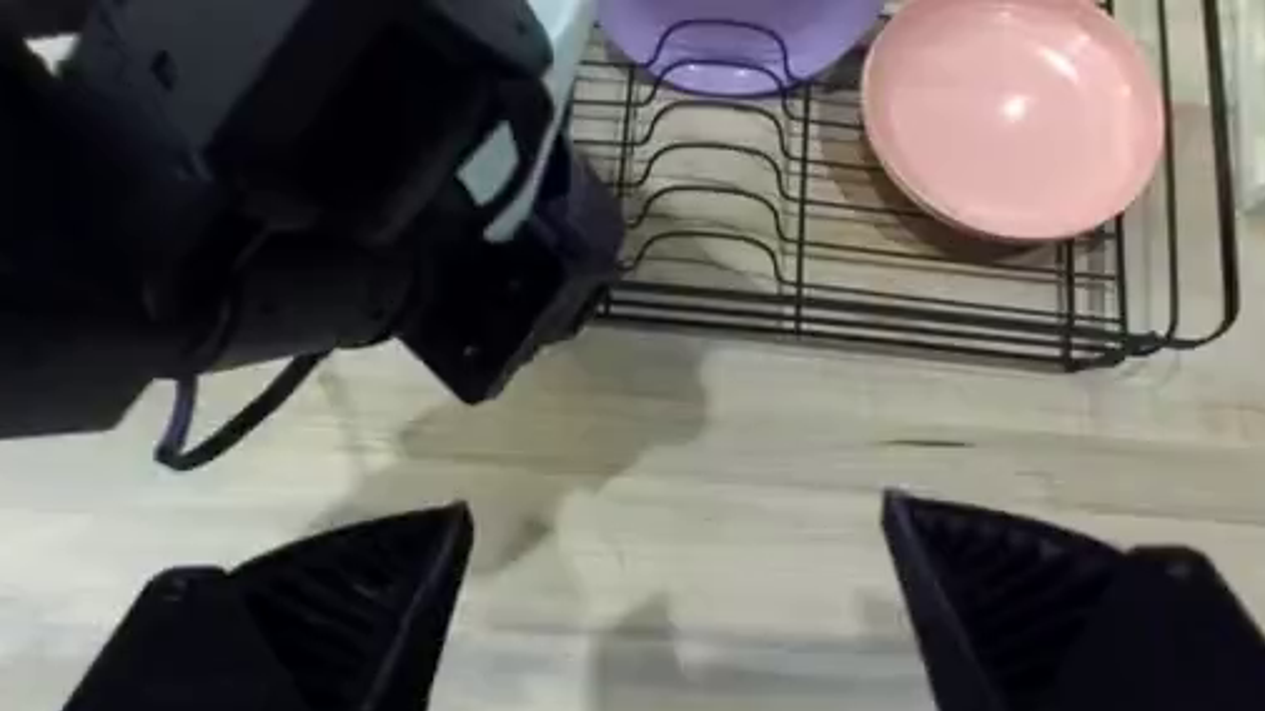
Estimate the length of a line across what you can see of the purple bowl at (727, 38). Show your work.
Actual size ≈ 13.7 cm
Edge pixels: (617, 48), (850, 48)
Apparent size = 850 - 617 = 233 px
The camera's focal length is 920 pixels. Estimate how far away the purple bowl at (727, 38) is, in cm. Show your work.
Distance from the camera = focal length * actual size / apparent size = 920 * 13.7 / 233 = 54.1 cm
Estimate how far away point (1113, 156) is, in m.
0.538
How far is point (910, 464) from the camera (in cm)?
51.9
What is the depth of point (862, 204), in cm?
55.5
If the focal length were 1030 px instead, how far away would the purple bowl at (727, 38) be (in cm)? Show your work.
Distance from the camera = focal length * actual size / apparent size = 1030 * 13.7 / 233 = 60.6 cm
